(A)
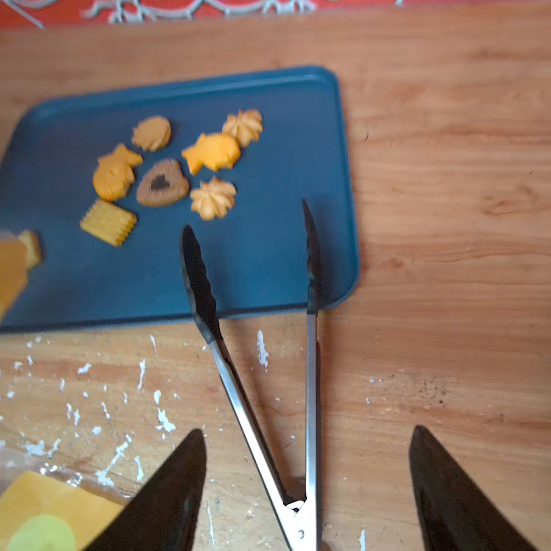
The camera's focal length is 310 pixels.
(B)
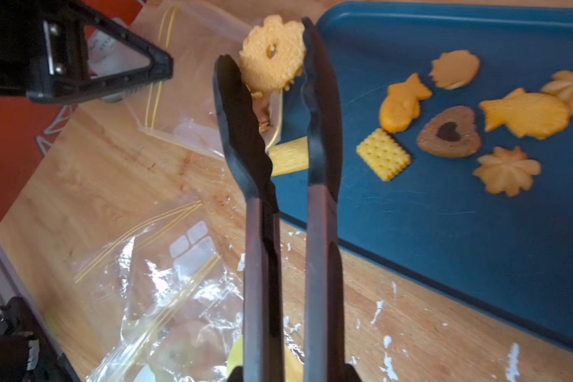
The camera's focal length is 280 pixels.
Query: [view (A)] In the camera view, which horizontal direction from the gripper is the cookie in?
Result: left
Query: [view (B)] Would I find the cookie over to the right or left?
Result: right
